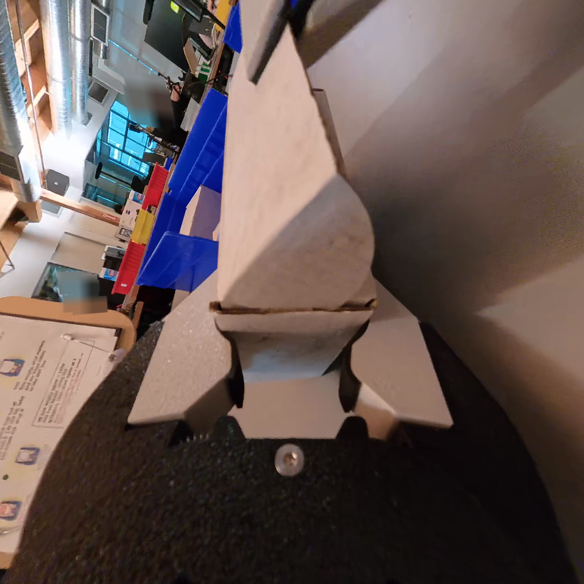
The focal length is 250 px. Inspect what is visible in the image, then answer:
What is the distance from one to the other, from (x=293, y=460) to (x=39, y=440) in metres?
0.498

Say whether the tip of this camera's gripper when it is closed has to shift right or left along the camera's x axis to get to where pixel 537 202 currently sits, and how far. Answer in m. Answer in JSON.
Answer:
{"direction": "right", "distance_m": 0.100}

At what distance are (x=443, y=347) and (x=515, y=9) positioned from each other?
0.187 meters

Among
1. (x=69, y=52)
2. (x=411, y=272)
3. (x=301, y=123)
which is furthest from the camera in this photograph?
(x=69, y=52)

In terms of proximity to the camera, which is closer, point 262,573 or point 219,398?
point 262,573

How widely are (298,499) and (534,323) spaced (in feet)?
0.340

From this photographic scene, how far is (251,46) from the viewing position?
79mm

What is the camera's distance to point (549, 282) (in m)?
0.091

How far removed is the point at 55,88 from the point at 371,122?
7.845 metres

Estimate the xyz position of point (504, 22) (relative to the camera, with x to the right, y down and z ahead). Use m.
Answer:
(0.114, -0.145, 0.132)

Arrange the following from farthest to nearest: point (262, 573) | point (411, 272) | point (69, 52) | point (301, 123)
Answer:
point (69, 52) → point (411, 272) → point (301, 123) → point (262, 573)

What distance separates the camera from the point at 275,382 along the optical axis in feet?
0.676

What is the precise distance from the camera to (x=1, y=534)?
1.039 ft

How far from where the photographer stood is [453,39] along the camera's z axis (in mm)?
156

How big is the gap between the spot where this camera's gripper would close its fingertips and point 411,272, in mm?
68

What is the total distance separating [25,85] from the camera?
165.35 inches

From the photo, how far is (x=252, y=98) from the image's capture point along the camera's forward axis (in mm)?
86

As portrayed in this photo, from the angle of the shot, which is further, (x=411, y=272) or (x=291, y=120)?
(x=411, y=272)

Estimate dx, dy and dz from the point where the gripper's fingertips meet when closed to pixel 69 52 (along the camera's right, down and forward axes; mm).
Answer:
(-4302, -4618, 4591)

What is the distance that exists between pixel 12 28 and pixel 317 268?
6.800 m

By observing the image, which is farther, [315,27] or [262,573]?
[315,27]

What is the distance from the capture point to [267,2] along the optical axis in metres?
0.068

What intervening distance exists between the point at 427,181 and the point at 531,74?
0.188 feet

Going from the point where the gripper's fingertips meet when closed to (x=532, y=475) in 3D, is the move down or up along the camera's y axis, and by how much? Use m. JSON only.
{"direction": "down", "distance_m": 0.053}

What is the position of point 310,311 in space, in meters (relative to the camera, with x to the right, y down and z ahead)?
(0.006, 0.006, 0.077)

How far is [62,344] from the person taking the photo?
1.280 ft

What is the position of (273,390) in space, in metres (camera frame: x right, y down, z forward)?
(-0.015, 0.082, 0.206)
